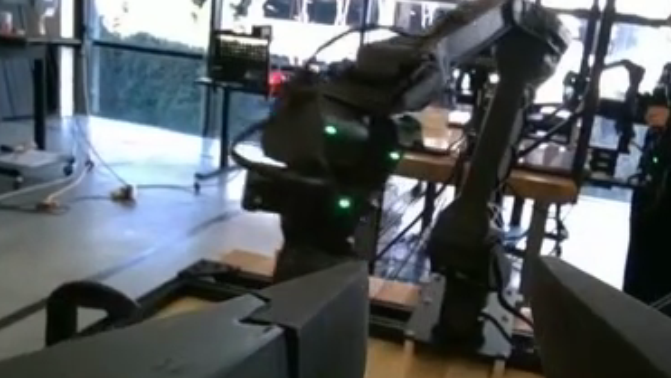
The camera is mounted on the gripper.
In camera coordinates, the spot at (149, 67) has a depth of 16.5 feet.
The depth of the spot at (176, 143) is 16.4 feet.
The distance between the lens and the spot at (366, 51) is 1.7 feet.
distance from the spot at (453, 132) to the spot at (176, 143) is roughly 10.4 feet
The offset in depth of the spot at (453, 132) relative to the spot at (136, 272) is -1.6 feet.
